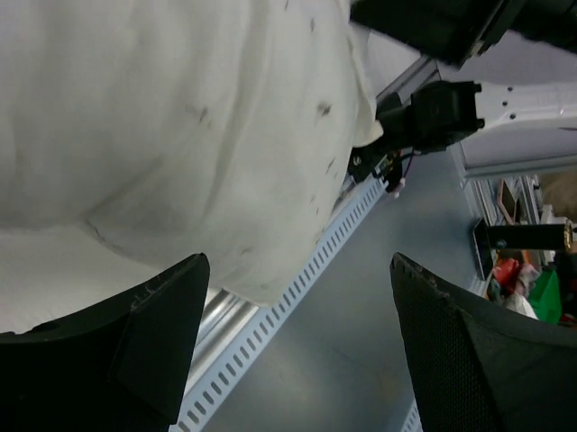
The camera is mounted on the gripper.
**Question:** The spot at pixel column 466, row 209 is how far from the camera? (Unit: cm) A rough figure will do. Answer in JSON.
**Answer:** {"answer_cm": 82}

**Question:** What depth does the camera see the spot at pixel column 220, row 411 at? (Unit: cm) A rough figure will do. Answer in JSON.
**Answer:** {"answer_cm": 35}

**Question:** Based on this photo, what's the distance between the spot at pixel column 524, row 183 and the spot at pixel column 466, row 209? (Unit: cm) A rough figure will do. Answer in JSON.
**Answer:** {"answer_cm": 52}

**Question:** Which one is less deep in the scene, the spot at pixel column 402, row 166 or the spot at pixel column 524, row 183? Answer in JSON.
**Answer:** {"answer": "spot at pixel column 402, row 166"}

